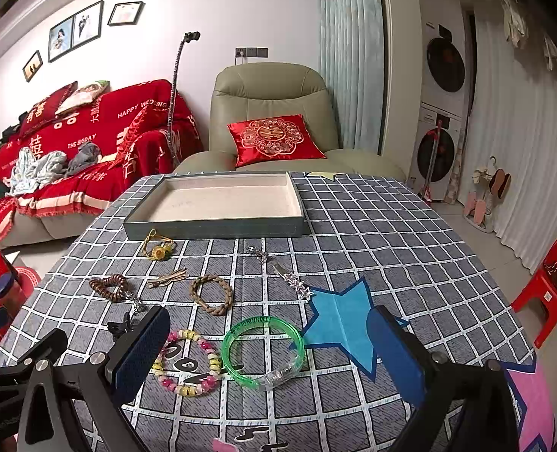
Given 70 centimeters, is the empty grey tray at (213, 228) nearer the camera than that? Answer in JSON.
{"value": true}
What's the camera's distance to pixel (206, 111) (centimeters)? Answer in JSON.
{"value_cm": 161.2}
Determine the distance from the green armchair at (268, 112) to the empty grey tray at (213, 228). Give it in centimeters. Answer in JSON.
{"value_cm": 113.6}
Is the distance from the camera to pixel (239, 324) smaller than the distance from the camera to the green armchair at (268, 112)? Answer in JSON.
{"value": true}
